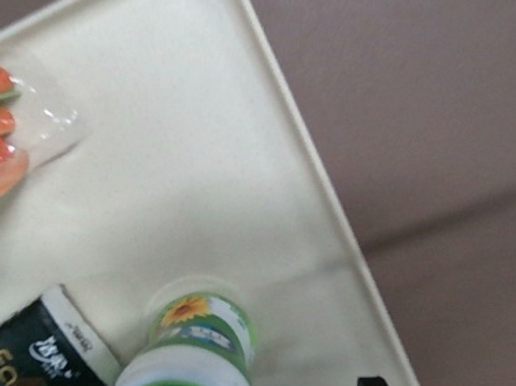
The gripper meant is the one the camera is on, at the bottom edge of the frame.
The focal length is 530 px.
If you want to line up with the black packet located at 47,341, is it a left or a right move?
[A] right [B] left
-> B
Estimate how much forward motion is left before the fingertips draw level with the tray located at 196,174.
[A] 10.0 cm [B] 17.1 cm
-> A
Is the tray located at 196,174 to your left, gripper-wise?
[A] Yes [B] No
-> A
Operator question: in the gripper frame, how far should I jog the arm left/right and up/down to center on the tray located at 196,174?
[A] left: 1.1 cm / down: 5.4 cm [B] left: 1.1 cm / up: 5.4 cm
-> B
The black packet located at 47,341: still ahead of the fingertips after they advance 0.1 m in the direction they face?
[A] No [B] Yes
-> A
